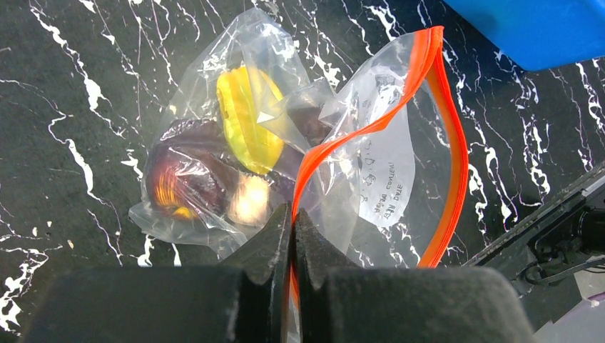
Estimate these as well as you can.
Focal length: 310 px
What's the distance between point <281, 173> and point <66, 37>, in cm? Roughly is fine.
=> 22 centimetres
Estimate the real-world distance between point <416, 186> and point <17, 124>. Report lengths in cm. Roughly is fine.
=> 39 centimetres
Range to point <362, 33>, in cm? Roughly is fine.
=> 35 centimetres
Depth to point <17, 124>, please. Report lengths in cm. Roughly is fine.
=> 26 centimetres
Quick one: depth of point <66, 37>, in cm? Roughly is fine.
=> 27 centimetres
